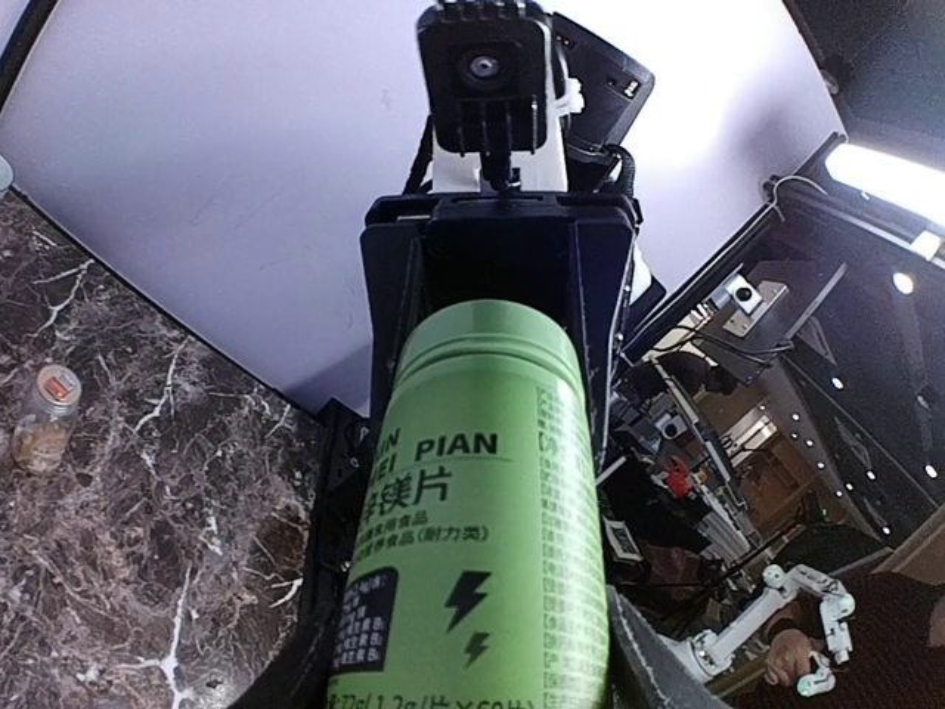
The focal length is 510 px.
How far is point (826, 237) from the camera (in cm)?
56.8
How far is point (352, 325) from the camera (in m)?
0.719
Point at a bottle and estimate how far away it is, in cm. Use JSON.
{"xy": [474, 609], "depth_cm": 6.5}
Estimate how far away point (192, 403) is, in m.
0.533
